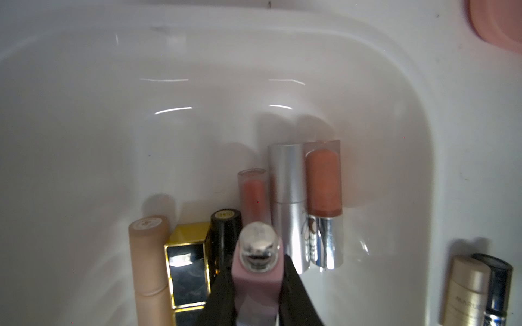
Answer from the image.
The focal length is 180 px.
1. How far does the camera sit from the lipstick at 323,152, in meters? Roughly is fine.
approximately 0.11 m
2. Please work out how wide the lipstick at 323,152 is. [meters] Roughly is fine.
approximately 0.02 m
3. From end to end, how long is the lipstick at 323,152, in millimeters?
approximately 75 mm
